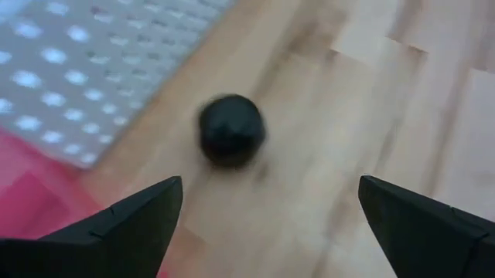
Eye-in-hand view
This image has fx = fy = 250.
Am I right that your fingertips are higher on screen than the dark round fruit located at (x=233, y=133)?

no

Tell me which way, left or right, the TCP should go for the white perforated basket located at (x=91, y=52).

left

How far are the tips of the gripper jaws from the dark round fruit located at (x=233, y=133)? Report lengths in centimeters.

7.8 cm

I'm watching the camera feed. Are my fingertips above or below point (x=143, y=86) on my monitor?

below

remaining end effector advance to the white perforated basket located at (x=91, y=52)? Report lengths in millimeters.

80 mm

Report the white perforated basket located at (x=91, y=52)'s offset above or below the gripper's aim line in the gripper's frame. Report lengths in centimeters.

up by 5.4 cm

